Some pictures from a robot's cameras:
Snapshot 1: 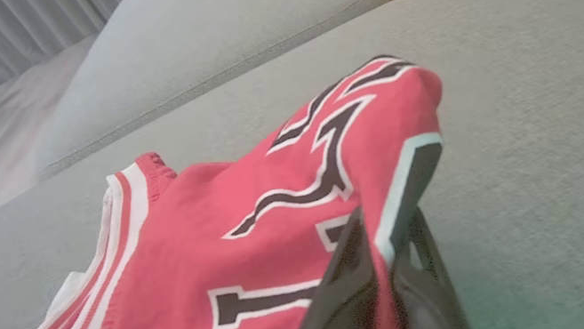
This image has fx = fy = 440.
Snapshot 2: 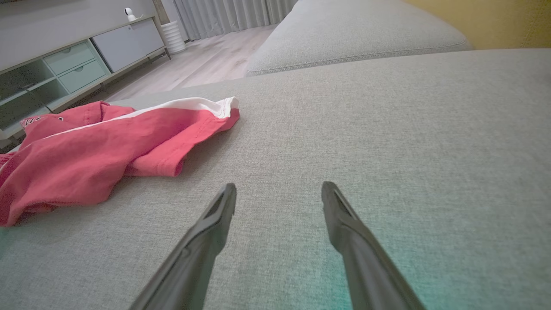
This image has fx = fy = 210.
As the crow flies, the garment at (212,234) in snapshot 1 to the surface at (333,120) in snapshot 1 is 2.2 inches.
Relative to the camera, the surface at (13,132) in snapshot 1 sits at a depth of 93.5 inches.
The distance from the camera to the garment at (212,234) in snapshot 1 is 5.7 inches.
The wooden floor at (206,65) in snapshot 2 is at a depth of 81.5 inches.
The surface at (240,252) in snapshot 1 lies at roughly 5.1 inches from the camera.
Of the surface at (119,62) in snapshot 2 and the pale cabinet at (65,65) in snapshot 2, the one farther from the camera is the surface at (119,62) in snapshot 2.
